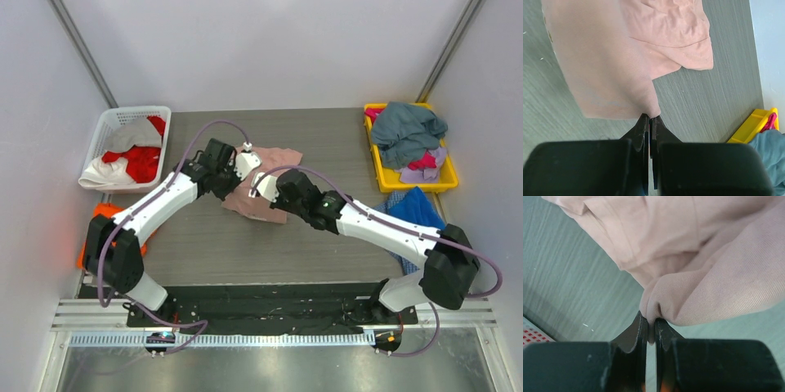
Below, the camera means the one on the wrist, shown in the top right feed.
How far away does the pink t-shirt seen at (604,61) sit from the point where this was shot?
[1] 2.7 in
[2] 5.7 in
[2]
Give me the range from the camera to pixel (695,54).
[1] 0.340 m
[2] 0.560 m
[1]
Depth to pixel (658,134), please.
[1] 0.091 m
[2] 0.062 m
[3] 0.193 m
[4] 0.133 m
[1]
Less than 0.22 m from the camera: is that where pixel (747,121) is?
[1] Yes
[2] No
[2]
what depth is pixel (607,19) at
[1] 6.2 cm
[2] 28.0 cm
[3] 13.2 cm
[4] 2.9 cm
[3]
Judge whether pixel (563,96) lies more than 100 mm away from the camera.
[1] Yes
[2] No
[1]
